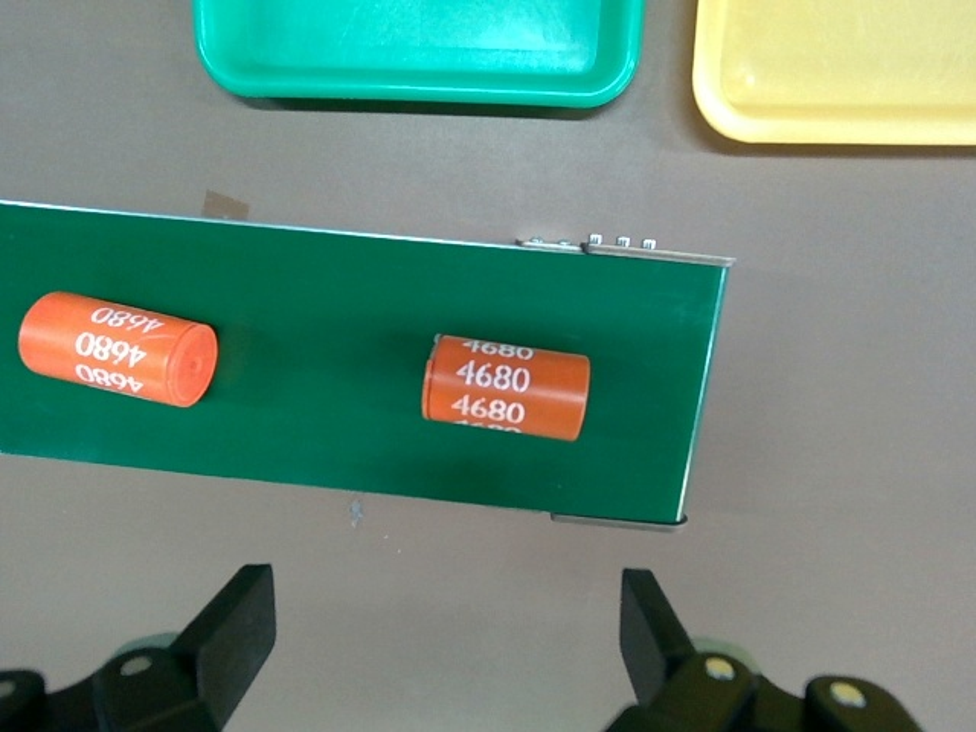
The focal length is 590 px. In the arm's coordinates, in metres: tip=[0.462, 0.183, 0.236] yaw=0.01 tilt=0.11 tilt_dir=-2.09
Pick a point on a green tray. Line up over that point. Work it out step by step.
Green tray: pixel (327, 319)
Where the gripper would land: (482, 429)
Gap right in the picture ≈ -0.087 m
Gap up in the picture ≈ 0.052 m
Picture right, in the arm's axes = (cos(yaw), sin(yaw)) = (cos(0.01), sin(0.01)) = (1.000, 0.010)
Picture up, in the arm's axes = (-sin(yaw), cos(yaw)) = (-0.010, 1.000)
Move = gap right × picture right + gap up × picture up = -0.087 × (1.000, 0.010) + 0.052 × (-0.010, 1.000) = (-0.088, 0.051) m
New position = tip + move = (0.462, 0.183) + (-0.088, 0.051) = (0.374, 0.234) m
Distance to move = √((-0.088)² + 0.051²) = 0.102 m
Already lined up (within 0.02 m)? 0.102 ≥ 0.02, so no
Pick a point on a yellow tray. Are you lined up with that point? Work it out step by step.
Yellow tray: pixel (870, 72)
Where the gripper would land: (482, 429)
Gap right in the picture ≈ 0.224 m
Gap up in the picture ≈ 0.187 m
Picture right, in the arm's axes = (cos(yaw), sin(yaw)) = (cos(0.01), sin(0.01)) = (1.000, 0.010)
Picture up, in the arm's axes = (-sin(yaw), cos(yaw)) = (-0.010, 1.000)
Move = gap right × picture right + gap up × picture up = 0.224 × (1.000, 0.010) + 0.187 × (-0.010, 1.000) = (0.222, 0.189) m
New position = tip + move = (0.462, 0.183) + (0.222, 0.189) = (0.684, 0.372) m
Distance to move = √(0.222² + 0.189²) = 0.292 m
Lined up (within 0.02 m)? 0.292 ≥ 0.02, so no
